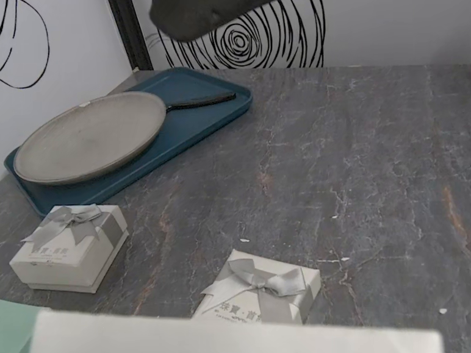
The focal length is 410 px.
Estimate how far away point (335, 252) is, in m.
0.336
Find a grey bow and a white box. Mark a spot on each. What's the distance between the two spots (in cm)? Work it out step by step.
Grey bow: pixel (280, 288), depth ≈ 28.8 cm
White box: pixel (239, 309), depth ≈ 28.7 cm
Difference in the image plane ≈ 3.2 cm
Depth difference = 28.8 - 28.7 = 0.1 cm
Distance = √(difference in the image plane² + depth difference²) = √(3.2² + 0.1²) = 3.2 cm
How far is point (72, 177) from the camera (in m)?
0.467
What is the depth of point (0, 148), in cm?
58.7
